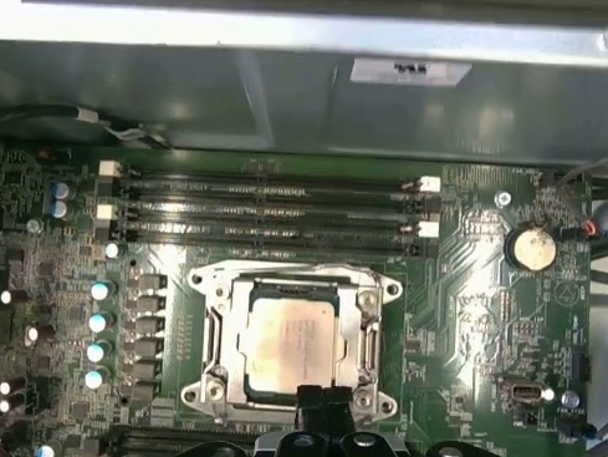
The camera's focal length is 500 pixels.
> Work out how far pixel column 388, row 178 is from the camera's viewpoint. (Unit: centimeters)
24.0 centimeters
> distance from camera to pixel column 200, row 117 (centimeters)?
19.4 centimeters
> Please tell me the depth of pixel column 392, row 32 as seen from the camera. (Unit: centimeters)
9.3 centimeters
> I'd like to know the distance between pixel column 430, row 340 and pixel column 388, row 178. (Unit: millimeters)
80 millimeters
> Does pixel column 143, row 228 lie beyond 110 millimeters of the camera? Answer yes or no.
yes
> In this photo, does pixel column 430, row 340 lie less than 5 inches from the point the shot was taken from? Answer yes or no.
no
